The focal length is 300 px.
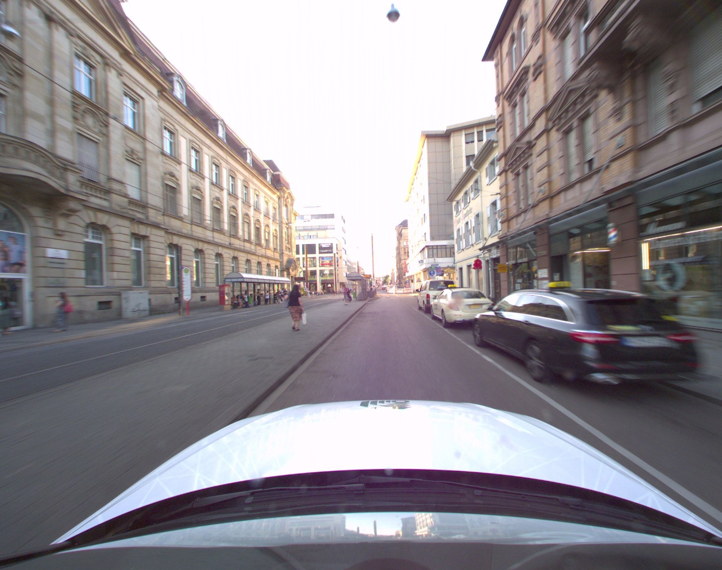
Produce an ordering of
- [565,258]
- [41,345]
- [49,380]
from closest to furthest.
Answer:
[49,380], [41,345], [565,258]

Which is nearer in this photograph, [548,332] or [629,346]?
[629,346]

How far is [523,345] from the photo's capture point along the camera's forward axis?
5.12 m

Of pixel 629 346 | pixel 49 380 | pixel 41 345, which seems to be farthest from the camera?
pixel 41 345

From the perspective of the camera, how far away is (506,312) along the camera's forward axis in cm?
606

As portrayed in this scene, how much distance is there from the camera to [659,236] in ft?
23.5

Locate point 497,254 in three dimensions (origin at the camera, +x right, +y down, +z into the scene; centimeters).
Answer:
(870, -193, 1857)

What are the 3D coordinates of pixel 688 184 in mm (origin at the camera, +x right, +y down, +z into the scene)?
(7503, -2257, 6385)

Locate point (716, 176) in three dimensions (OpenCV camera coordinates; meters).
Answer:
(7.47, -2.24, 5.82)

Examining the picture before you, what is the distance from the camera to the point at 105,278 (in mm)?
18844

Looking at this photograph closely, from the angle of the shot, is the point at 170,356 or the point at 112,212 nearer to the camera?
the point at 170,356

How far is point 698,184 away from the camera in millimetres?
6192

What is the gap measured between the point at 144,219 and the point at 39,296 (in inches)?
308

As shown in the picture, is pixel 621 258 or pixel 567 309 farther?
pixel 621 258

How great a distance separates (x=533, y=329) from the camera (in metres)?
4.84

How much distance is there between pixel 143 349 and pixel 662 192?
13894mm

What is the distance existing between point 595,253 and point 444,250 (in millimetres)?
33887

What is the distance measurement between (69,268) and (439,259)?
38.2 m

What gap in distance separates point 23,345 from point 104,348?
103 inches

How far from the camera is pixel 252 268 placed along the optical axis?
131ft

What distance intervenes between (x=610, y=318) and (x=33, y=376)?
968 centimetres

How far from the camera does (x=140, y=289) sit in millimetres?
21110

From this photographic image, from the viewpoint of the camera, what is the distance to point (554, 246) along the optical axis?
1180cm
